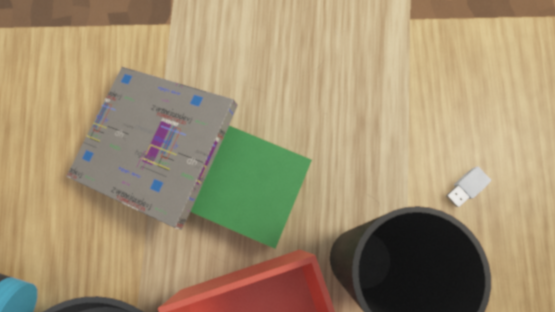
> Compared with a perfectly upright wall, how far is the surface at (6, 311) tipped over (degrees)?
1 degree.
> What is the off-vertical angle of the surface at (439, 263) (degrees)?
6 degrees.
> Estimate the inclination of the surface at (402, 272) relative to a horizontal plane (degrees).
84 degrees.
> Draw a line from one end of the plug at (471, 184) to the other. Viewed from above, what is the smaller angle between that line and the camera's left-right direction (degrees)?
41 degrees.
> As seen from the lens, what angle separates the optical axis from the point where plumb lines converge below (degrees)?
12 degrees.
